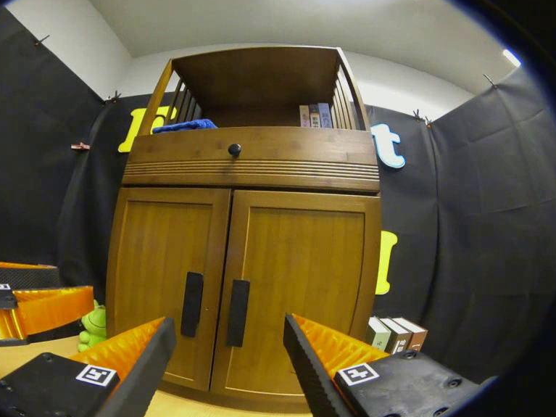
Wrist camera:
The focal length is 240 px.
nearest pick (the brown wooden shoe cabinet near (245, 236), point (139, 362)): point (139, 362)
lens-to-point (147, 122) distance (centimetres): 54.7
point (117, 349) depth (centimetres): 7.7
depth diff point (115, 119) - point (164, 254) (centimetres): 55.8
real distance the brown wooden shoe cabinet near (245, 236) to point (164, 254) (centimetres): 17.6
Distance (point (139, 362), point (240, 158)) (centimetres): 43.9
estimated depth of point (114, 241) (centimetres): 42.1
